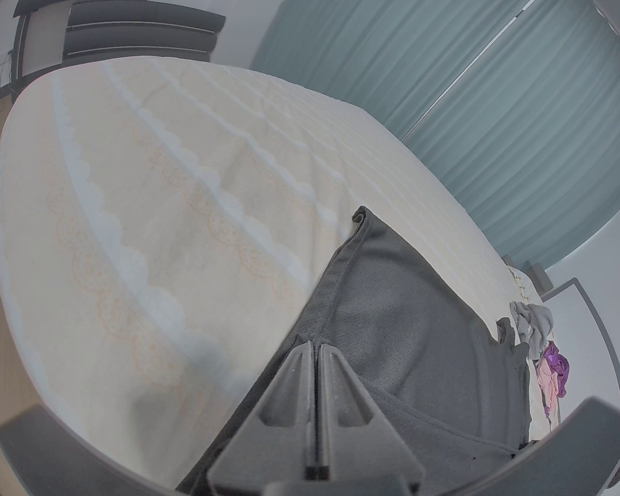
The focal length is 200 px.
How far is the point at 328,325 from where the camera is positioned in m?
0.124

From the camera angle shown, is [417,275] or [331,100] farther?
[331,100]

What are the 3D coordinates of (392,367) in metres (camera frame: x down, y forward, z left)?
(0.089, 0.127, -0.061)

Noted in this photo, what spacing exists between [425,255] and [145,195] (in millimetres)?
321

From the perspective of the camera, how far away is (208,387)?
0.244 ft

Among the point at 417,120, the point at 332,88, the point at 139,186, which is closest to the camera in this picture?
the point at 139,186

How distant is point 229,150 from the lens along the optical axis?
0.558 ft

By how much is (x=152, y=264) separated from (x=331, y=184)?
196 millimetres

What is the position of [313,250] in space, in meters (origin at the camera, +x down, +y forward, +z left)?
(0.002, 0.156, -0.003)

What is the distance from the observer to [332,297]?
13.3cm

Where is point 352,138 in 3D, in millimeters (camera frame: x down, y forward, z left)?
(-255, 421, -98)

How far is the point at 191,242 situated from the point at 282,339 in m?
0.077

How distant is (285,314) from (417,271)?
17.0 centimetres

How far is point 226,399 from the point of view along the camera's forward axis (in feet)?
0.246

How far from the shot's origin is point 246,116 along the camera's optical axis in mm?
228

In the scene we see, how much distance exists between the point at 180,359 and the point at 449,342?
0.803ft

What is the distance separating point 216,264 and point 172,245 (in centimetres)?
2.8

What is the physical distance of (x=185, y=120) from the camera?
163 mm

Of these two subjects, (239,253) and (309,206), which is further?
(309,206)

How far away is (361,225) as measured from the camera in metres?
0.192

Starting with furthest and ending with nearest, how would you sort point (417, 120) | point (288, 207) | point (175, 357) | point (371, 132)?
point (417, 120) > point (371, 132) > point (288, 207) > point (175, 357)

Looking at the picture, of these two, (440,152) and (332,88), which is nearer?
(440,152)

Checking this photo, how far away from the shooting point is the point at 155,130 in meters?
0.135
